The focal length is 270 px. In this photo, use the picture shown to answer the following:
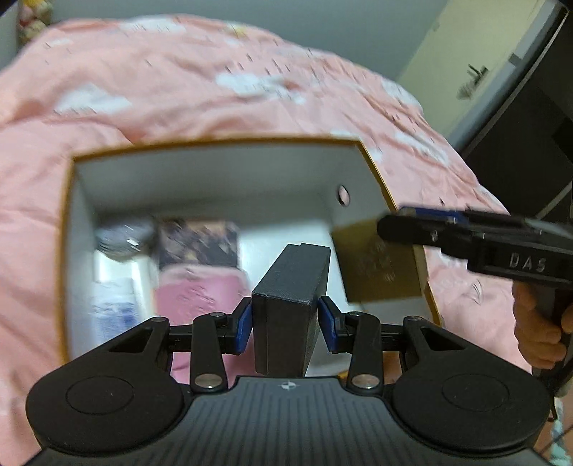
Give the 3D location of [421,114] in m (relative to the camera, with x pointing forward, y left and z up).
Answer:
(0.949, -0.568, 0.530)

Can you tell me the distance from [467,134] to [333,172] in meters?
2.156

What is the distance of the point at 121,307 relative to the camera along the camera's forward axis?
0.615 feet

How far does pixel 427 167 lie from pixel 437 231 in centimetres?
61.2

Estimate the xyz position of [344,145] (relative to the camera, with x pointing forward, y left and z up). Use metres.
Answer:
(0.280, -0.063, 0.104)

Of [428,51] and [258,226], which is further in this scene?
[428,51]

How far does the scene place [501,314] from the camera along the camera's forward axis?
0.793ft

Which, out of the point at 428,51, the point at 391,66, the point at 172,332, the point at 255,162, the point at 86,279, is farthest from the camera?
the point at 391,66

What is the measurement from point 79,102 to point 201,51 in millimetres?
320

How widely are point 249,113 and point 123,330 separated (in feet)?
1.278

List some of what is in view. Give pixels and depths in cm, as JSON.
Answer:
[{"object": "white-and-blue packet", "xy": [115, 305], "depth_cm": 18.5}, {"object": "pale door", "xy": [476, 68], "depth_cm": 140.8}]

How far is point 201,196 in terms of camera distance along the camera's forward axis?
0.955ft

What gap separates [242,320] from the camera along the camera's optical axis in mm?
109

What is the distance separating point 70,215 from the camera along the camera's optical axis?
0.166 m

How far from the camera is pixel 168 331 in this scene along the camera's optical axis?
0.087 metres

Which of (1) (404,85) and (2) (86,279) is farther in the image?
(1) (404,85)

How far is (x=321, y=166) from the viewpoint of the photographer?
306 millimetres

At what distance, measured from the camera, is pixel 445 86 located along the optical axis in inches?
68.35
